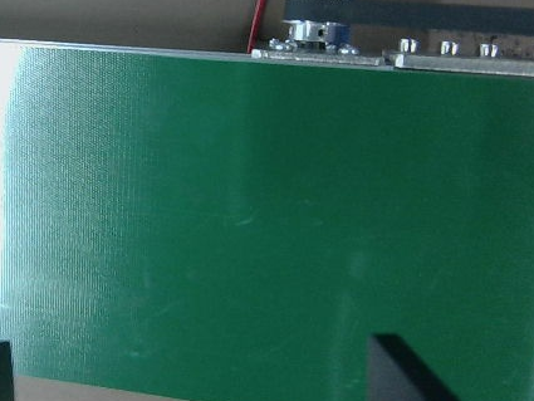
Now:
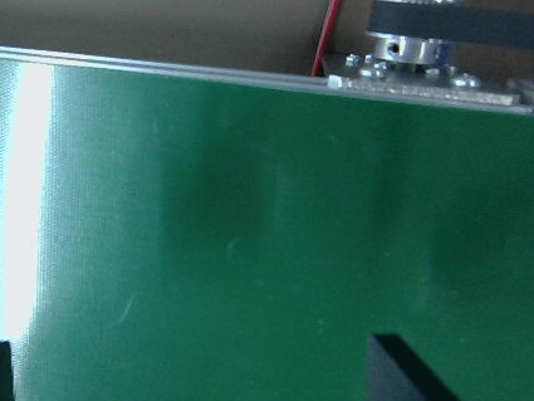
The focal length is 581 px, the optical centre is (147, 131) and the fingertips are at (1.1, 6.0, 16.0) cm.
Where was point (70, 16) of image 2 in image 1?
[50, 17]
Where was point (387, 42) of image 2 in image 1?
[297, 26]
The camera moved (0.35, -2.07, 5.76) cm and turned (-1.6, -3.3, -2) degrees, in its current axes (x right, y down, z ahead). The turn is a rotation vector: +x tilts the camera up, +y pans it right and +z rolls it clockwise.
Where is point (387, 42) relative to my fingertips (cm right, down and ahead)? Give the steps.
Match in image 1: (297, 26)
Lens distortion: small
Corrected for the turn = (297, 26) rotated by (1.6, 3.3, 2) degrees = (338, 13)
Shift in x = 338 - 387 = -49 px
Pixels from centre = 338 - 147 = 191 px
Depth = (focal length * move right - pixels from centre * move ahead) / shift = (581 * 0.35 - 191 * 5.76) / (-49) = (203.35 - 1100.16) / (-49) = -896.81 / (-49) = 18.3 cm
Right of the camera = (x - centre x) * depth / focal length = (387 - 147) * 18.3 / 581 = 7.6 cm
Down from the camera = (y - centre y) * depth / focal length = (42 - 131) * 18.3 / 581 = -2.8 cm
Offset = (right, down, depth) - fingertips = (7.6, -2.8, 18.3) - (1.1, 6.0, 16.0) = (6.5, -8.8, 2.3) cm
Between the fingers? no
